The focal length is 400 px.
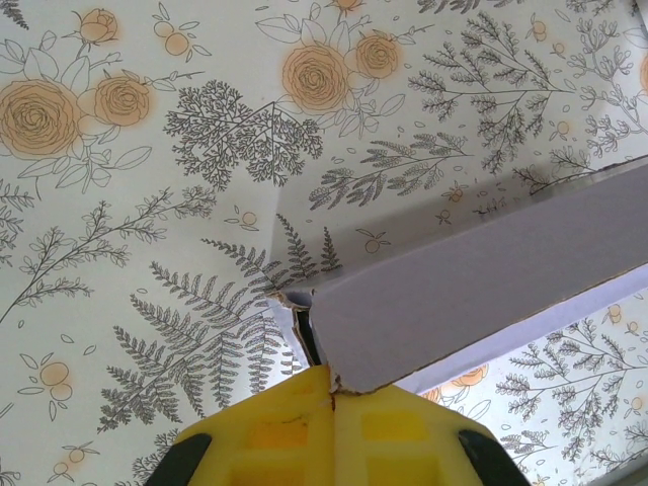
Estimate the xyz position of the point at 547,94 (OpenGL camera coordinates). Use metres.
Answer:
(0.149, 0.101, -0.266)

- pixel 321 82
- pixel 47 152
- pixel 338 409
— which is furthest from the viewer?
pixel 321 82

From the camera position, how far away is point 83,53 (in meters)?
0.203

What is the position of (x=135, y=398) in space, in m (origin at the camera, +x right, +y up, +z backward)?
(-0.101, -0.081, -0.206)

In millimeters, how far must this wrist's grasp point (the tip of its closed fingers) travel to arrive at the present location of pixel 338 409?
23

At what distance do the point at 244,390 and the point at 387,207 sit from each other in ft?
0.439

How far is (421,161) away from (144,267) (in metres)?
0.172

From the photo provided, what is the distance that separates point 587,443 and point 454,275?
0.858 feet

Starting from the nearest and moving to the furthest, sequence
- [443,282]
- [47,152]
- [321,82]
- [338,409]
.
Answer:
[338,409] → [443,282] → [47,152] → [321,82]

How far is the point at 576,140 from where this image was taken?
0.887ft

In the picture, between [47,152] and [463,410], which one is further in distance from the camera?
[463,410]

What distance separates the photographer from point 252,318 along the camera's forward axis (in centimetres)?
22.0

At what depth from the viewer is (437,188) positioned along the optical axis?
9.70 inches

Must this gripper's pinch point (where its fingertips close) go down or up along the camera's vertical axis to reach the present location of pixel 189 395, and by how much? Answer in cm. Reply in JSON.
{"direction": "down", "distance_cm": 4.8}

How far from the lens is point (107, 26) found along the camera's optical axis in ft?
0.673

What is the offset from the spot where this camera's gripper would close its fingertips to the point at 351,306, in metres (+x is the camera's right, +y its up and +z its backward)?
(0.004, 0.019, -0.001)

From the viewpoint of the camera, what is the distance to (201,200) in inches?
8.46

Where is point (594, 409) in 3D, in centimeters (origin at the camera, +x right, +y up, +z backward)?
(18.5, -11.5, -27.1)

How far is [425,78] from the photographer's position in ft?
0.806

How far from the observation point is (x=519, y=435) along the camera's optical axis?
257 millimetres

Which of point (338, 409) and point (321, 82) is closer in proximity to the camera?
point (338, 409)

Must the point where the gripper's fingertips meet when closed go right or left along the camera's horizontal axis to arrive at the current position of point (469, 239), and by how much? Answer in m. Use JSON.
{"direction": "right", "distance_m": 0.037}

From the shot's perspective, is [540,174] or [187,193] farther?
[540,174]

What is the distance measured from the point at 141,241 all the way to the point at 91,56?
0.327ft

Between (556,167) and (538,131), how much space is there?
28 mm

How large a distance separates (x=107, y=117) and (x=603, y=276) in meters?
0.225

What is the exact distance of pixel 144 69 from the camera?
209 mm
